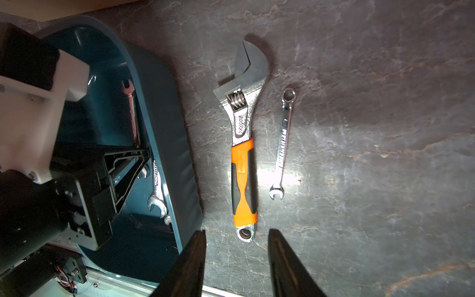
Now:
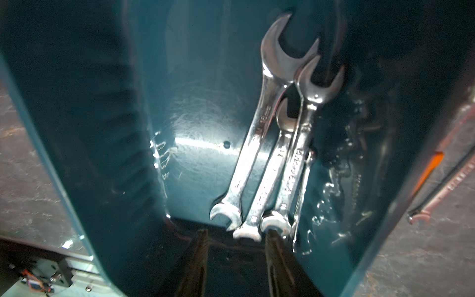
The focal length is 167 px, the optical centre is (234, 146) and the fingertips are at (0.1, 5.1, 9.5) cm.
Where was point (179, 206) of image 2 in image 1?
[132, 204]
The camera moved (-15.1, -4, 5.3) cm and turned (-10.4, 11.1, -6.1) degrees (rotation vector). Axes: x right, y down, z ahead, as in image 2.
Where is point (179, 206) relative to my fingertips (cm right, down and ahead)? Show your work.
Match in image 1: (132, 204)
Lens distortion: small
Corrected for the turn = (132, 204) rotated by (10.4, -11.1, 6.1) degrees = (82, 164)
Disparity in x = 82 - 179 = -97 px
Pixels from centre = 82 - 234 = -152 px
Depth = (focal length · move right - pixels from centre · move ahead) / disparity = (167 · (-15.1) - (-152) · 5.3) / (-97) = (-2521.7 - (-805.6)) / (-97) = -1716.1 / (-97) = 17.7 cm
Right of the camera ≈ -5.8 cm
Down from the camera ≈ 5.9 cm
Offset = (right, down, depth) - fingertips = (-5.8, 5.9, 17.7) - (0.1, 5.1, 9.5) = (-5.9, 0.8, 8.2) cm
Between the fingers? no
